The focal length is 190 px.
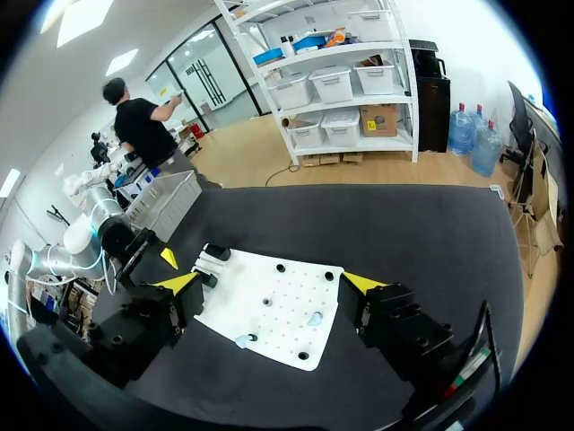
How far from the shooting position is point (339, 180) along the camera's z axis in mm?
1493

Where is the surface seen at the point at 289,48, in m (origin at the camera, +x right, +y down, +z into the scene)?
(0.096, -1.177, 1.007)

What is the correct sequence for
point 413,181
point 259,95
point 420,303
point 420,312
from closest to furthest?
point 420,312 < point 420,303 < point 413,181 < point 259,95

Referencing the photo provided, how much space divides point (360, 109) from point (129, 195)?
3.251 m

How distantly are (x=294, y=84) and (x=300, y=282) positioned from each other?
1.387 meters

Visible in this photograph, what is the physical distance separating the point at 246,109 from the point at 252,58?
2542 mm

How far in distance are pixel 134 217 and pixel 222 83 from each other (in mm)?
3557

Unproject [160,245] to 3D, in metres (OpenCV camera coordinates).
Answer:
(-0.223, 0.070, 0.316)

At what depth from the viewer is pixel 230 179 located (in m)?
2.167

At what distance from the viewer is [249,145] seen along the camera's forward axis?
8.497 feet

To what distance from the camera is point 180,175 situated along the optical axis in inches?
23.68

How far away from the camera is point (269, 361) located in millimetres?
203

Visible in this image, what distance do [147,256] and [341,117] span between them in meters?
1.596

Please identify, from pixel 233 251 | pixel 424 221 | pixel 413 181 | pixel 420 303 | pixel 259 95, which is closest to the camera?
pixel 420 303

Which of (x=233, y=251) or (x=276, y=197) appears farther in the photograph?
(x=276, y=197)

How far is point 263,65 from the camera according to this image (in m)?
1.141

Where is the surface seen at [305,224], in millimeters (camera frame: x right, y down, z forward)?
(54, 27, 350)

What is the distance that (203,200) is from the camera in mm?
554

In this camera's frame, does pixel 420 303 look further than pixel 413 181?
No

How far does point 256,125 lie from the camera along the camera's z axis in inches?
122.60

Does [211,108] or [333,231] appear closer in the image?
[333,231]

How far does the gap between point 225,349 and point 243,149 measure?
2622mm

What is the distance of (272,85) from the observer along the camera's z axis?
1.268 meters
